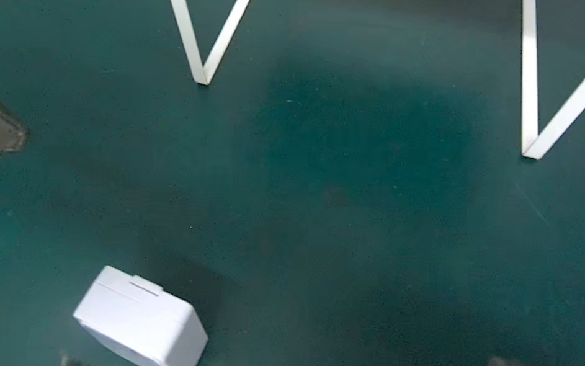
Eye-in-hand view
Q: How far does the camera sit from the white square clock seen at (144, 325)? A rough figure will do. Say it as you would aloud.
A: twenty-three centimetres
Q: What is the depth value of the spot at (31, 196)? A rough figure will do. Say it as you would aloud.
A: thirty-four centimetres
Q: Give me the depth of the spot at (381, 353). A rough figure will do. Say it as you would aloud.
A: twenty-eight centimetres
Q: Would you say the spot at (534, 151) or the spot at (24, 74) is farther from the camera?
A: the spot at (24, 74)
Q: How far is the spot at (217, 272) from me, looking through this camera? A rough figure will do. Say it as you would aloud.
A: thirty-one centimetres
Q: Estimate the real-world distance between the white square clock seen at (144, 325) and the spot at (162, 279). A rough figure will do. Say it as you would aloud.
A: seven centimetres
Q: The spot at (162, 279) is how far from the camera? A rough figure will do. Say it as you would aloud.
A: thirty-one centimetres
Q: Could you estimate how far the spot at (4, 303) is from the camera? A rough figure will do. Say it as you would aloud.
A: thirty centimetres
